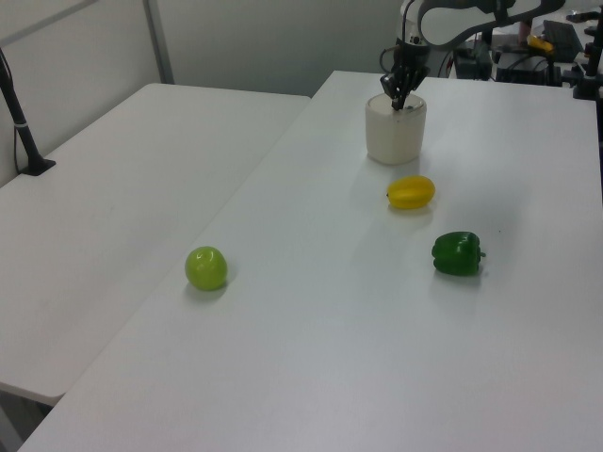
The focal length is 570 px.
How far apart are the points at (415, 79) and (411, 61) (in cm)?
7.5
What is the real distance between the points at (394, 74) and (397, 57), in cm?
3.7
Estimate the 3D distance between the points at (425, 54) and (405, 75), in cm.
6.6
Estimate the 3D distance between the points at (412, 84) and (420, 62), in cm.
7.6
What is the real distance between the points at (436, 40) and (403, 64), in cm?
18.6
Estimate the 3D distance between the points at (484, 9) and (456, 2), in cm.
5.3
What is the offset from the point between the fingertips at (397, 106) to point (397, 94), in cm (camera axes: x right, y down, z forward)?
-0.9, -1.6, -5.5
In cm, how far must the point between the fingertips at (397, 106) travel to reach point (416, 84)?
6.9
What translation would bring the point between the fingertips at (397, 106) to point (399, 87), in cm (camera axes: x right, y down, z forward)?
-0.4, -3.1, -6.3
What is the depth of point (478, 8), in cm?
98.0
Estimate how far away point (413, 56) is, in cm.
120.5
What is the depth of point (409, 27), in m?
1.158
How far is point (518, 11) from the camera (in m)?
0.951
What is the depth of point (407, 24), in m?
1.157
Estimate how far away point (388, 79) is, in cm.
124.9
